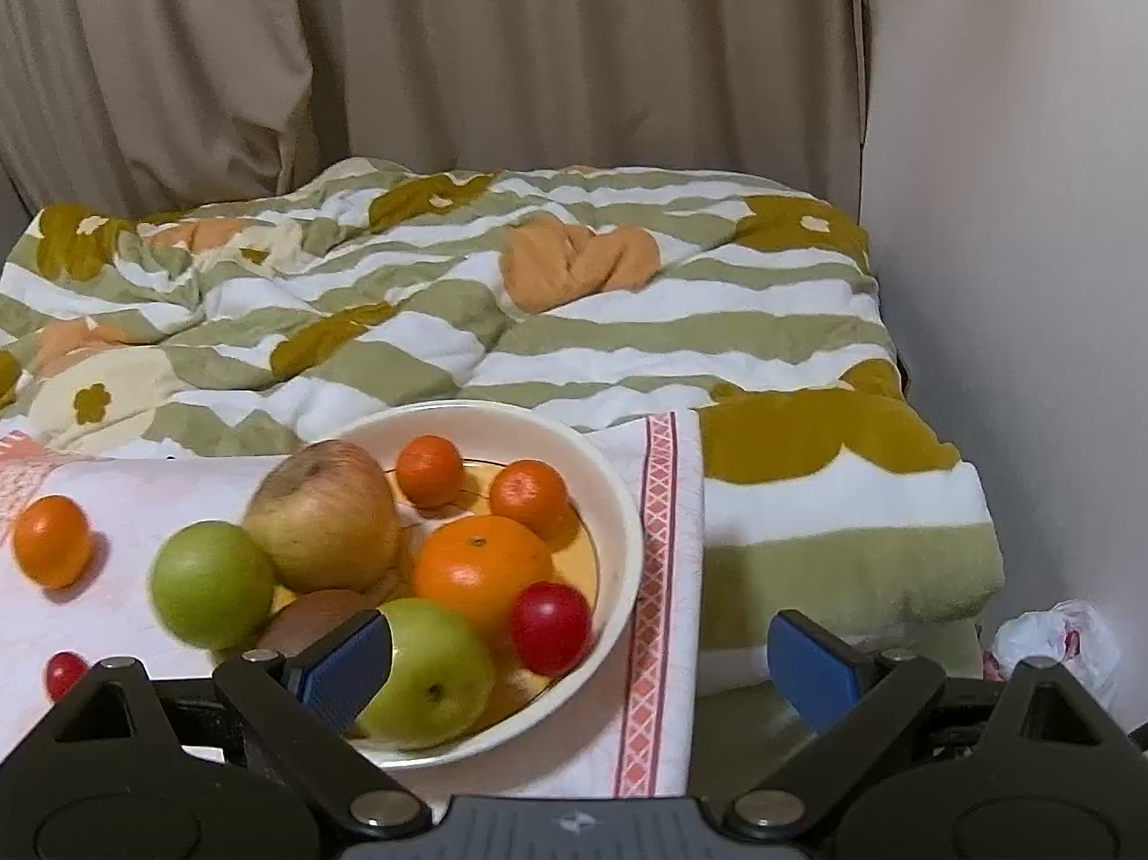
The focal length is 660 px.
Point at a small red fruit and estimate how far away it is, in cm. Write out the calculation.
Position in the image: (551, 615)
Opposite edges: (550, 582), (550, 678)
Apparent size = 678 - 582 = 96 px
Physical size ≈ 3.6 cm
Depth = focal length · physical size / apparent size = 660 · 3.6 / 96 = 24.8 cm
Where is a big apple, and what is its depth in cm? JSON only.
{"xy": [325, 517], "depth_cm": 25.5}
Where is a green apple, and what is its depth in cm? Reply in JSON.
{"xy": [215, 584], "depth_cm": 21.8}
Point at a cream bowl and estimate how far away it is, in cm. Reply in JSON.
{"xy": [625, 530], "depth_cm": 27.6}
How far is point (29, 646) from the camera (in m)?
0.279
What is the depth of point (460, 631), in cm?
21.1
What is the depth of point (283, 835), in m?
0.049
